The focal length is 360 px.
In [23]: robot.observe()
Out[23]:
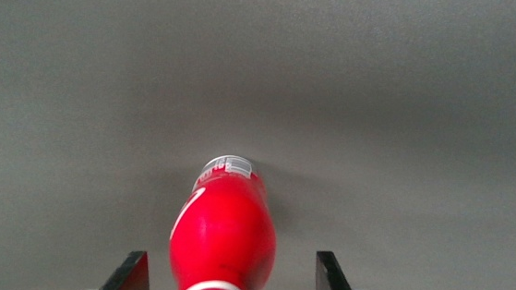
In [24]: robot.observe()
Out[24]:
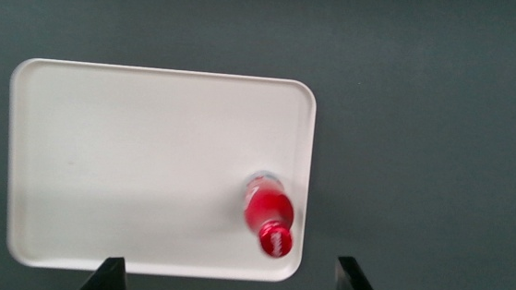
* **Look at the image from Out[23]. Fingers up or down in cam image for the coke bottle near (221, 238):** Up.
